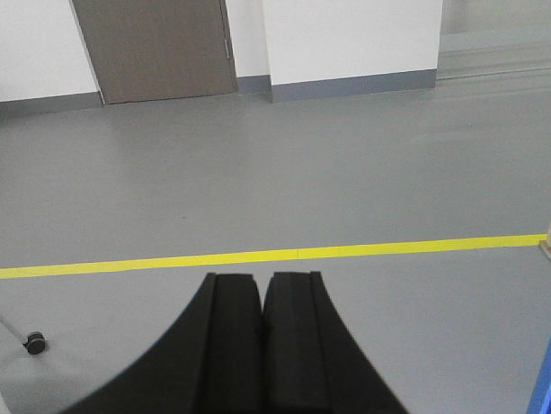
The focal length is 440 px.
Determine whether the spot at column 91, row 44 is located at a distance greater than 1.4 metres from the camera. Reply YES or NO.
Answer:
YES
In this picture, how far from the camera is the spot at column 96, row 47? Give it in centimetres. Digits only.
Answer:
277.6
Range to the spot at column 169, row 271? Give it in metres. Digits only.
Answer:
1.495
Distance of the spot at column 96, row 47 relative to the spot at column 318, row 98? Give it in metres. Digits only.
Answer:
1.446
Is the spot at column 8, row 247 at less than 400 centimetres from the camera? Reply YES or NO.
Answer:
YES
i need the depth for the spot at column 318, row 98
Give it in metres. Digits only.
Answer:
2.668
